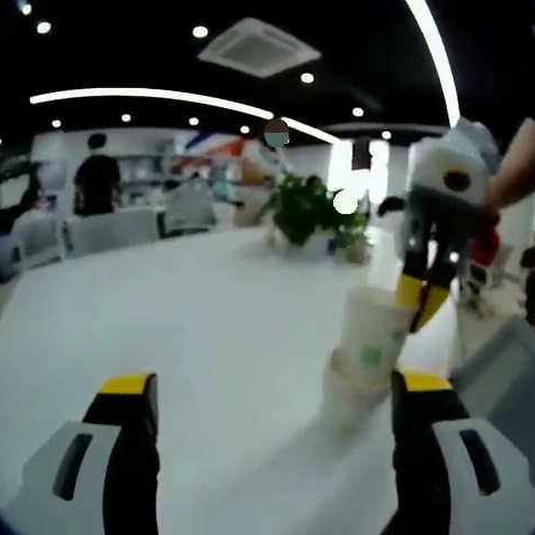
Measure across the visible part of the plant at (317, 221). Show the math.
Real size ≈ 34.3 cm
Edges: (277, 187), (346, 245)
Size in the image = √((346 - 277)² + (245 - 187)²) = 90 px
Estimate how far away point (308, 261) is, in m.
0.866
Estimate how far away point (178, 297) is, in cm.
54.2
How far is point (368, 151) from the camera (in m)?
1.923
